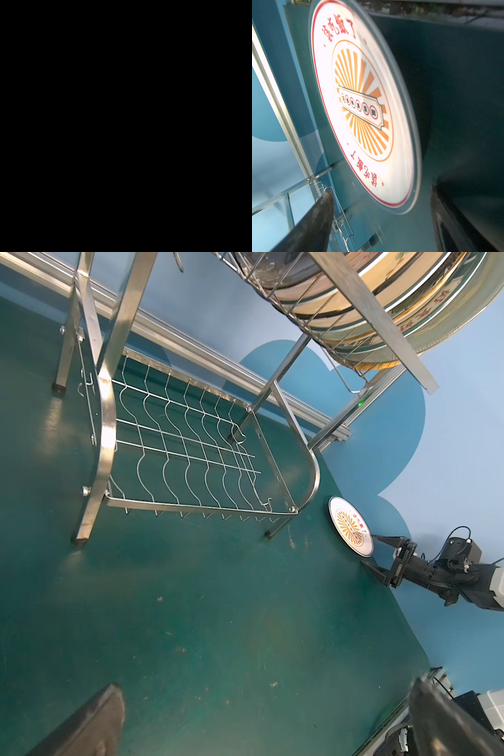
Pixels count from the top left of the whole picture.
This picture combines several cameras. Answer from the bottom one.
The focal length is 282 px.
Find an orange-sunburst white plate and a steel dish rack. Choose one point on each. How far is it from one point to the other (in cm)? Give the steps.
Orange-sunburst white plate: pixel (348, 524), depth ~ 74.5 cm
Steel dish rack: pixel (105, 427), depth ~ 22.6 cm
Gap in the image plane ~ 35.3 cm
Depth gap = 74.5 - 22.6 = 51.9 cm
Total distance = sqrt(gap in the image plane**2 + depth gap**2) = sqrt(35.3**2 + 51.9**2) = 62.8 cm
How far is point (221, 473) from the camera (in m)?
0.508
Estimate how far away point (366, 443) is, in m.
0.860
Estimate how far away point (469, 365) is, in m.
0.691
